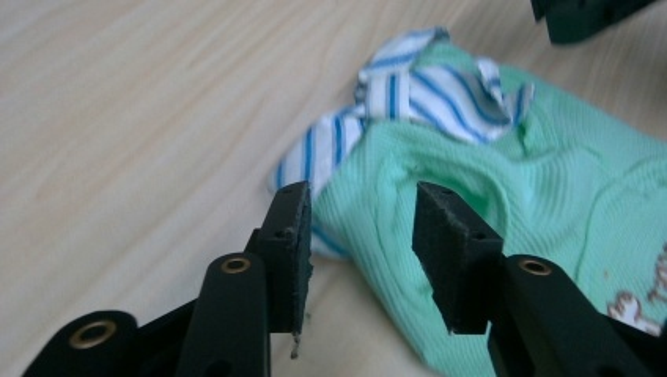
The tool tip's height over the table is 4.9 cm.
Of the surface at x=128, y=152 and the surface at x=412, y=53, the surface at x=412, y=53 is higher.
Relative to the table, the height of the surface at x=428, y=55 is 2.5 cm.
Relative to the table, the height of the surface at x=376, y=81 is 2.7 cm.
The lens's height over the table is 15.4 cm.
